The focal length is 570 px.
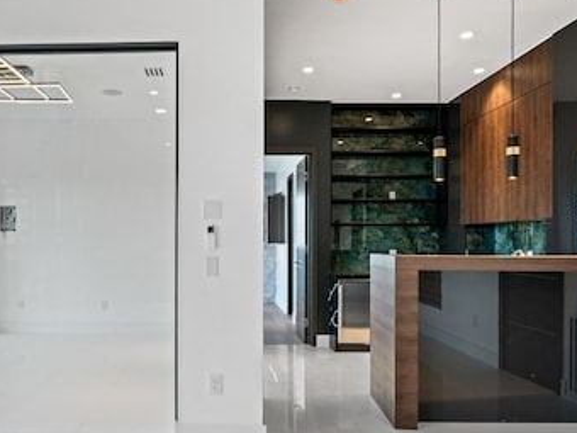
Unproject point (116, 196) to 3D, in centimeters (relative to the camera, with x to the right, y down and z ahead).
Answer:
(-112, -13, 356)

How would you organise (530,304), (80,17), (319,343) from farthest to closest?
(319,343)
(530,304)
(80,17)

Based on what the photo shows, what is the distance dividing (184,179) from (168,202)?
257 millimetres

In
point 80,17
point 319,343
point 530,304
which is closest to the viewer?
point 80,17

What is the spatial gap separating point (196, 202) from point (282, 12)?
6.05 ft

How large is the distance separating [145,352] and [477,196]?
14.0 ft

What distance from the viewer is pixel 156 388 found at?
3.56m

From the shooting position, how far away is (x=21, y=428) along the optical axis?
336 centimetres

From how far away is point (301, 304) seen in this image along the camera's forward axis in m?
7.54

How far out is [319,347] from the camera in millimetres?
6731

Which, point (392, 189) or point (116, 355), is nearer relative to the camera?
point (116, 355)

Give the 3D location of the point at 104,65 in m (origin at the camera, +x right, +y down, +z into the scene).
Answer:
(-1.18, -0.97, 3.54)

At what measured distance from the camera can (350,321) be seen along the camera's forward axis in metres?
6.50

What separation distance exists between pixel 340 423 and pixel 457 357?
36.7 inches

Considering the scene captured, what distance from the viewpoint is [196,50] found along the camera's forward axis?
3455mm

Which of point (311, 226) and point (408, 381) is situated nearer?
point (408, 381)

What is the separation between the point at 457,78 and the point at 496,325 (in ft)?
10.4

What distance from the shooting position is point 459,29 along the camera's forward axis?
4.95 meters

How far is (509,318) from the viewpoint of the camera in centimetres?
410

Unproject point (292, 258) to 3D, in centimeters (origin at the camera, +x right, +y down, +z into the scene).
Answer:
(4, 63, 841)

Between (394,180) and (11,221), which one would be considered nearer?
(11,221)

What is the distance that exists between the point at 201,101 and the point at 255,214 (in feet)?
2.52

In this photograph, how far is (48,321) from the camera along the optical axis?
352 cm
